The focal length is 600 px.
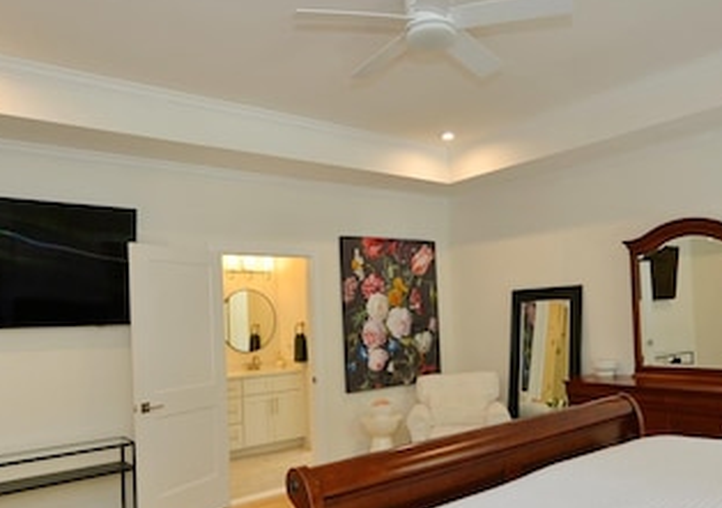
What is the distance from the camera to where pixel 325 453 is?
15.7 feet

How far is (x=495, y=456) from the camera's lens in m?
2.02

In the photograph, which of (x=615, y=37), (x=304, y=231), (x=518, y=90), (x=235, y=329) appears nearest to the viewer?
(x=615, y=37)

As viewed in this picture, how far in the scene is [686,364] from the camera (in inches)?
154

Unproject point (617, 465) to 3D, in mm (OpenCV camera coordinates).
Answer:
(923, 765, 2001)

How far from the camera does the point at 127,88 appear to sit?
12.2 ft

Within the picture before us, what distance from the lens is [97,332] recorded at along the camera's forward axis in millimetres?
3940

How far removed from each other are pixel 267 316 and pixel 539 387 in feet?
10.8

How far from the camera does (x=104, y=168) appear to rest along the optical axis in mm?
4117

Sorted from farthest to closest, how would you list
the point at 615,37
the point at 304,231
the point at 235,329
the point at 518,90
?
the point at 235,329 > the point at 304,231 > the point at 518,90 > the point at 615,37

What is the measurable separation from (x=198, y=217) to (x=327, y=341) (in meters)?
1.42

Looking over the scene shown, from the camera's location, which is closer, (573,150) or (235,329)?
(573,150)

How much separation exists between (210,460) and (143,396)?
2.47 feet

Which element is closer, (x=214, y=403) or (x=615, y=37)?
(x=615, y=37)

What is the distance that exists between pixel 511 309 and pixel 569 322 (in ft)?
1.89

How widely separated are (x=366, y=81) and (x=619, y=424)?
2403 millimetres

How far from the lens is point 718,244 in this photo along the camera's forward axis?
12.6ft

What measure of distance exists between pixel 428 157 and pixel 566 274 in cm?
148

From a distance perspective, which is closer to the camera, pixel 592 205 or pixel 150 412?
pixel 150 412

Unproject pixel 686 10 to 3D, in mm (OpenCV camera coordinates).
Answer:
(1569, -1134, 3024)

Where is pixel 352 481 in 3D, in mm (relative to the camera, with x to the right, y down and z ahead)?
(-22, 649, 1600)

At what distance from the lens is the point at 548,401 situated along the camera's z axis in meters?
4.68

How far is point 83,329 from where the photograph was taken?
3891 mm
